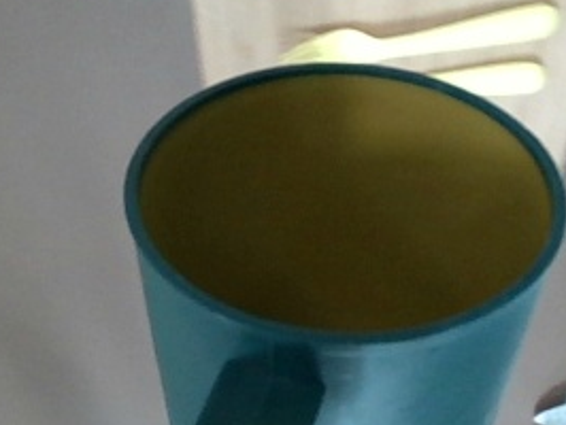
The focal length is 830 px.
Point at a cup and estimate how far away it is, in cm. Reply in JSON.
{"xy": [347, 228], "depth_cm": 19.0}
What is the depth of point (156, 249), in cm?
14.3
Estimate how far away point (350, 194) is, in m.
0.19
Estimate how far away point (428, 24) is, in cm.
46.9
